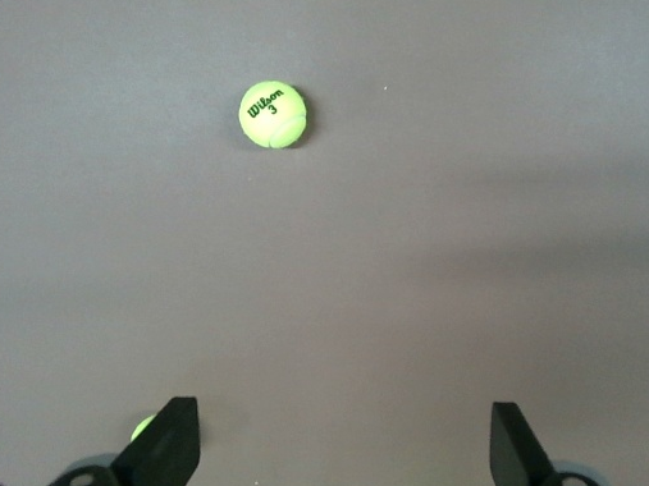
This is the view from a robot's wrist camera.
A gripper closing on the ball needs an opening of about 6.8 centimeters.
The image puts the ball at a depth of 49.5 centimeters.
